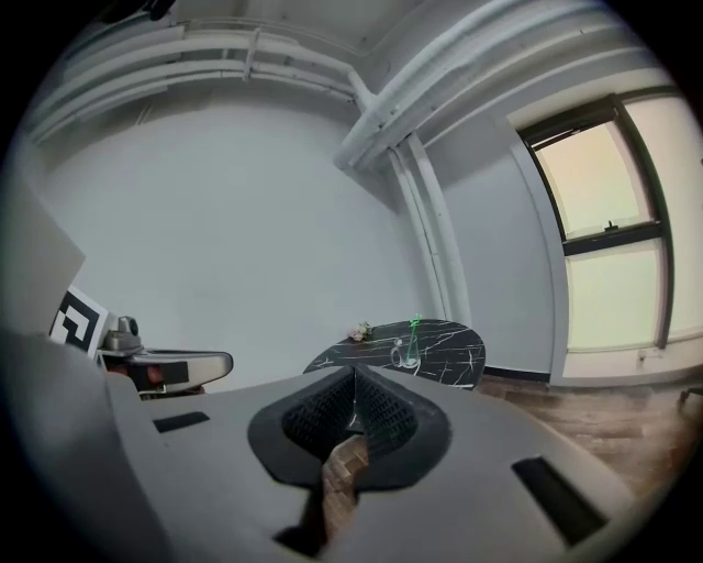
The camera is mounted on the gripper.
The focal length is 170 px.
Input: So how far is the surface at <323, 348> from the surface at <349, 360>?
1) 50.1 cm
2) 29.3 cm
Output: 2
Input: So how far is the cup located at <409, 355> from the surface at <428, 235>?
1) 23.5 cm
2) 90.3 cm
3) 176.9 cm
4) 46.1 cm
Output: 2
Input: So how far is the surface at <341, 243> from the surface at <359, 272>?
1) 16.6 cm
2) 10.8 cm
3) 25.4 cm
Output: 3
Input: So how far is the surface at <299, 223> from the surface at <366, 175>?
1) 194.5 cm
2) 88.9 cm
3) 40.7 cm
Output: 2
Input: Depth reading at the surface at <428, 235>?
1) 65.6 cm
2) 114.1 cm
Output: 2
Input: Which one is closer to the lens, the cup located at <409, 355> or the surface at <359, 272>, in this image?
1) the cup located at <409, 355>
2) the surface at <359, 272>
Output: 1
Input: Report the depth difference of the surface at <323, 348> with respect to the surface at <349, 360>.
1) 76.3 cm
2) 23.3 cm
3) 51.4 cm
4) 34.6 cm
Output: 2
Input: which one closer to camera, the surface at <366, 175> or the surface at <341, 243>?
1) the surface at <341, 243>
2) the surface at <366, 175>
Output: 1
